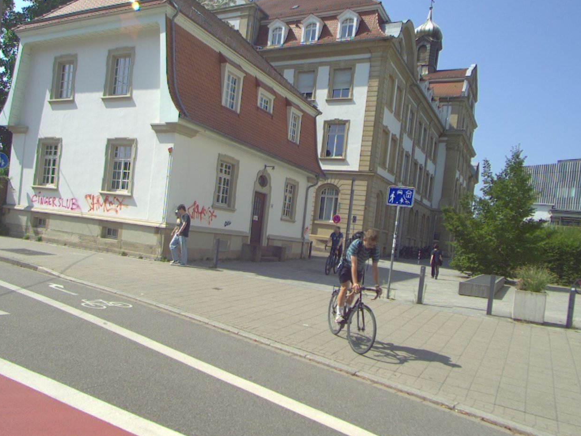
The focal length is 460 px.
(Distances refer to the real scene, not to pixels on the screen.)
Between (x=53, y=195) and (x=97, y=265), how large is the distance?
6.48m

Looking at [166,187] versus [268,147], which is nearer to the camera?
[166,187]

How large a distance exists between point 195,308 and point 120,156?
9.81 m

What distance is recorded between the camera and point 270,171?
813 inches

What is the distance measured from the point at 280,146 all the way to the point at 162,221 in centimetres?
797

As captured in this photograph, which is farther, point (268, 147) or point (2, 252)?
point (268, 147)

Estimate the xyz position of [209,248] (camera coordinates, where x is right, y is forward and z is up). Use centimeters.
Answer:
(-297, 1680, -106)

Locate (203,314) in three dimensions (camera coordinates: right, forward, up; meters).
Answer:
(-1.53, 8.07, -1.63)

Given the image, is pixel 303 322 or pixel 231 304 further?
pixel 231 304

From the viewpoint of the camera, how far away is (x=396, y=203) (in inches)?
477

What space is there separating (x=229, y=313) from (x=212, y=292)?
6.61 ft

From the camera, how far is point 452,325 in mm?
9197

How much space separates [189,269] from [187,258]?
589 millimetres

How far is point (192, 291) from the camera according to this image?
1015cm

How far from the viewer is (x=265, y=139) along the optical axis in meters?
20.1

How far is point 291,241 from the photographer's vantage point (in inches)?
895

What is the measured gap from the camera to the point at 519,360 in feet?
23.7

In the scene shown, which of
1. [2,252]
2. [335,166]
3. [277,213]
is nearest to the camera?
[2,252]

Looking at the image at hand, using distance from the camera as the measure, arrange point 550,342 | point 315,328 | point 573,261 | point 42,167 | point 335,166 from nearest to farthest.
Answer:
point 315,328 → point 550,342 → point 42,167 → point 573,261 → point 335,166

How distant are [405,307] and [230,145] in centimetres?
937

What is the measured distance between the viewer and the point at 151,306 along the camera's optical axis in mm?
8337

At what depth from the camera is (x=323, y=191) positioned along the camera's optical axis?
36041mm

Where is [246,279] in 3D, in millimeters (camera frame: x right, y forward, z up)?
(-1238, 12726, -1625)
